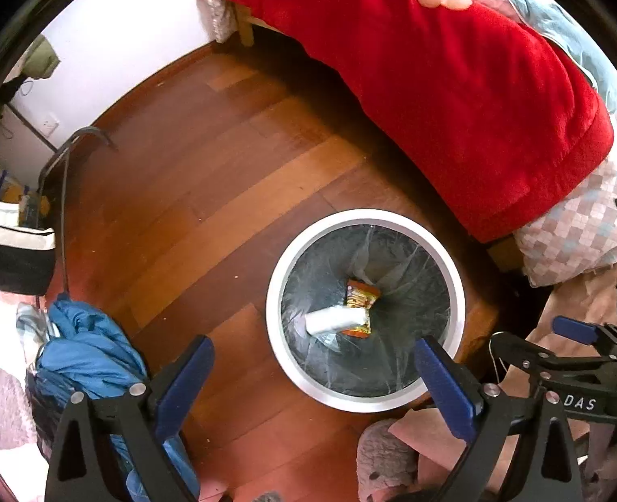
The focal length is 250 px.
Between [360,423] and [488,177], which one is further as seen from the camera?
[360,423]

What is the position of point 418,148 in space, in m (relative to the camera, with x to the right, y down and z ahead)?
(0.245, -0.233, 0.490)

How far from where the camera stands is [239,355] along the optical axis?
0.51 m

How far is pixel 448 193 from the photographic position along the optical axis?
0.49 m

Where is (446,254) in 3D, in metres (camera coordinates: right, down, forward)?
(0.178, 0.003, 0.287)

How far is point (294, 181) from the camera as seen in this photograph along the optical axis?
2.063 feet

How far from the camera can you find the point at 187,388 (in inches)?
3.12

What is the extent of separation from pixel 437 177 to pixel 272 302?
45.5 cm

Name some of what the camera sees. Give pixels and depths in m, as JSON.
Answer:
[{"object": "trash bin", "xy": [453, 274], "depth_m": 0.279}, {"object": "wooden floor", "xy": [197, 201], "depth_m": 0.623}, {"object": "white box", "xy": [335, 320], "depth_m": 0.464}, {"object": "orange snack bag", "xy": [362, 300], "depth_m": 0.492}]

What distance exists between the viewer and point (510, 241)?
0.47 metres

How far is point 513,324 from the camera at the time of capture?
19.81 inches

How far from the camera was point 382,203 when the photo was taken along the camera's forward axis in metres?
0.61

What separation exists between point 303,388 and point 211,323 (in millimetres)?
358

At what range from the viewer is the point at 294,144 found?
66.6 centimetres

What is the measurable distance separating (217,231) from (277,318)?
399mm

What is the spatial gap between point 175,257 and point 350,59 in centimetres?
65.1

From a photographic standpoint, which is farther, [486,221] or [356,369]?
[486,221]

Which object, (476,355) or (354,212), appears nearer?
(354,212)
